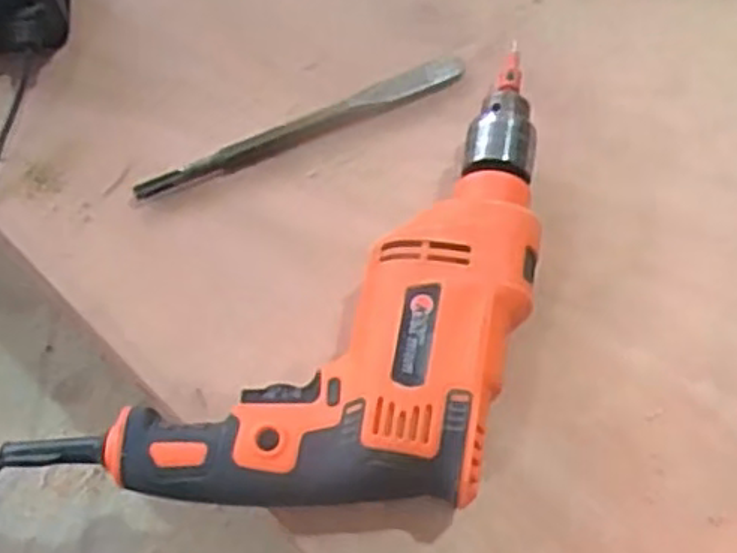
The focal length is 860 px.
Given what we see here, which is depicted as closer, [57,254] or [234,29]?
[57,254]

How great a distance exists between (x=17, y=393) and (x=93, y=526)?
0.107 m

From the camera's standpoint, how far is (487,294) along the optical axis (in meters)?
0.434

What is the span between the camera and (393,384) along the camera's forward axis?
1.367 ft

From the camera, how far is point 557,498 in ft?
1.486

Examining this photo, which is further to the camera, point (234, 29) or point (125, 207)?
point (234, 29)

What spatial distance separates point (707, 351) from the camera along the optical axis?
488 millimetres

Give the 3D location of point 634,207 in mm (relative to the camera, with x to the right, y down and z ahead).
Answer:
(160, -41, 520)

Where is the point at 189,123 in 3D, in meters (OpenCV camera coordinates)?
(-0.112, -0.095, 0.545)

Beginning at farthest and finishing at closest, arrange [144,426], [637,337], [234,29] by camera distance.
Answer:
[234,29] > [637,337] > [144,426]

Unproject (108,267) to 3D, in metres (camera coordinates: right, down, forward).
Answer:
(-0.151, -0.005, 0.501)

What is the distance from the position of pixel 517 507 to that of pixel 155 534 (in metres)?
0.236

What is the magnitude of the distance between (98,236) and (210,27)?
16.6 cm

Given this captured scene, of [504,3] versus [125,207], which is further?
[504,3]

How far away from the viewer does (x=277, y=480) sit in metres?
0.416

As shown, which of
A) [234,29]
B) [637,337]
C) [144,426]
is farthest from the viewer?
[234,29]

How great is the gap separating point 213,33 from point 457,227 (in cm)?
23.6

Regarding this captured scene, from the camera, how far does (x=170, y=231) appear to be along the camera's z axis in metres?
0.510

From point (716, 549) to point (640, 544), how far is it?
39 mm

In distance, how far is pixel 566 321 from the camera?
0.492 metres

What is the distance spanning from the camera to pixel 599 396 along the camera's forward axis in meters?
0.477

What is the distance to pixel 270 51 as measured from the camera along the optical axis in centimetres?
57.1

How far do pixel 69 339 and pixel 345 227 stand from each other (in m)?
0.218
